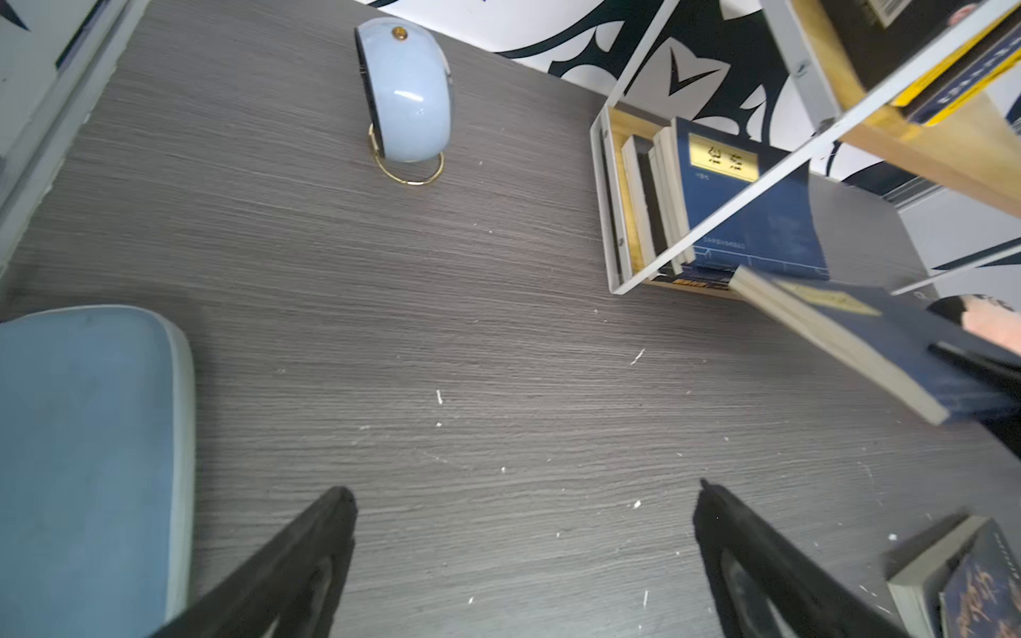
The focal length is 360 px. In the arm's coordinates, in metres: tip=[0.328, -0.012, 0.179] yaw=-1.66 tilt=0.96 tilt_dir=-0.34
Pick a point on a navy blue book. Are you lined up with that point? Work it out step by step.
Navy blue book: at (842, 328)
Spot straight below the gripper: (435, 500)
Error right in the image: about 0.228 m
Error up in the image: about 0.089 m
Image right, in the arm's axes = (cos(yaw), sin(yaw)) = (cos(-1.66), sin(-1.66)) = (-0.089, -0.996)
Image up, in the arm's axes = (-sin(yaw), cos(yaw)) = (0.996, -0.089)
Move = error right * image right + error up * image up = 0.228 * (-0.089, -0.996) + 0.089 * (0.996, -0.089) = (0.068, -0.235) m
Target = tip + move = (0.328, -0.012) + (0.068, -0.235) = (0.396, -0.247) m
Distance to move = sqrt(0.068^2 + (-0.235)^2) = 0.245 m
Lined up (within 0.02 m)? 0.245 >= 0.02, so no
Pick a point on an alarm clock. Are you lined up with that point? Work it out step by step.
Alarm clock: at (406, 69)
Spot straight below the gripper: (435, 500)
Error right in the image: about -0.055 m
Error up in the image: about 0.237 m
Image right, in the arm's axes = (cos(yaw), sin(yaw)) = (cos(-1.66), sin(-1.66)) = (-0.089, -0.996)
Image up, in the arm's axes = (-sin(yaw), cos(yaw)) = (0.996, -0.089)
Move = error right * image right + error up * image up = -0.055 * (-0.089, -0.996) + 0.237 * (0.996, -0.089) = (0.241, 0.034) m
Target = tip + move = (0.328, -0.012) + (0.241, 0.034) = (0.569, 0.022) m
Distance to move = sqrt(0.241^2 + 0.034^2) = 0.243 m
Lined up (within 0.02 m)? 0.243 >= 0.02, so no
